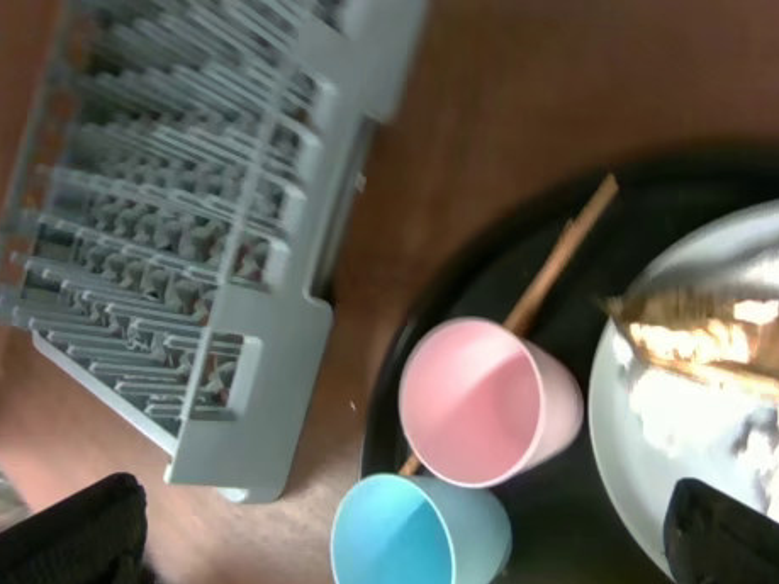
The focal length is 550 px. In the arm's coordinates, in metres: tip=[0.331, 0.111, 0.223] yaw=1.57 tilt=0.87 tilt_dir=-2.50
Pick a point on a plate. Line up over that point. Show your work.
Plate: pixel (642, 472)
Spot straight below the gripper: (667, 460)
Error right in the image ~ -0.012 m
Error up in the image ~ -0.006 m
Image right, in the arm's axes = (cos(yaw), sin(yaw)) = (cos(1.57), sin(1.57)) = (0.001, 1.000)
Image up, in the arm's axes = (-sin(yaw), cos(yaw)) = (-1.000, 0.001)
Move = error right * image right + error up * image up = -0.012 * (0.001, 1.000) + (-0.006) * (-1.000, 0.001) = (0.006, -0.012) m
New position = tip + move = (0.331, 0.111) + (0.006, -0.012) = (0.337, 0.099) m
Distance to move = sqrt(0.006**2 + (-0.012)**2) = 0.013 m
Lined up already (within 0.02 m)? 0.013 < 0.02, so yes
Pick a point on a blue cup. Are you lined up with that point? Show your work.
Blue cup: pixel (420, 528)
Spot straight below the gripper: (667, 460)
Error right in the image ~ -0.132 m
Error up in the image ~ -0.041 m
Image right, in the arm's axes = (cos(yaw), sin(yaw)) = (cos(1.57), sin(1.57)) = (0.001, 1.000)
Image up, in the arm's axes = (-sin(yaw), cos(yaw)) = (-1.000, 0.001)
Move = error right * image right + error up * image up = -0.132 * (0.001, 1.000) + (-0.041) * (-1.000, 0.001) = (0.041, -0.132) m
New position = tip + move = (0.331, 0.111) + (0.041, -0.132) = (0.372, -0.021) m
Distance to move = sqrt(0.041**2 + (-0.132)**2) = 0.138 m
Lined up (within 0.02 m)? 0.138 >= 0.02, so no
